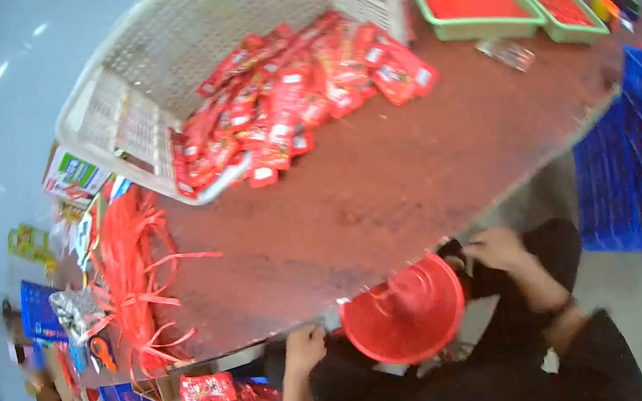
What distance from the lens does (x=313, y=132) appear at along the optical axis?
1.785 ft

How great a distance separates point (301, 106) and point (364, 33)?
23.6cm

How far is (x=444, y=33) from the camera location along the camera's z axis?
477 millimetres

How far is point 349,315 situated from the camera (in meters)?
0.493

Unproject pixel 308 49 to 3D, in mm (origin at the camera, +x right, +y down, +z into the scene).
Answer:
(-36, -359, 551)

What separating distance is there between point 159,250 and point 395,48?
0.790m

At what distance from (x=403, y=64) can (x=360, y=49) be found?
0.334 feet

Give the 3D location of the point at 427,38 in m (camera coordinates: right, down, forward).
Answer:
(0.257, -0.399, 0.517)

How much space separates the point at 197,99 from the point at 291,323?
2.202ft

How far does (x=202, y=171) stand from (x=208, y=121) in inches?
5.26

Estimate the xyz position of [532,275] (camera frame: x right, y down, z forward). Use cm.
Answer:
(32.4, 12.1, 29.5)

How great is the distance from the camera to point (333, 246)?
46.2 centimetres

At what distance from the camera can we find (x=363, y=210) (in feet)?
1.497

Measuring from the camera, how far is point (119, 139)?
16.64 inches

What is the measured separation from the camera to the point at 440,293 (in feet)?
1.527

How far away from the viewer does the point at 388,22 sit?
42.7 cm

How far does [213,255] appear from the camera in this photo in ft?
1.741
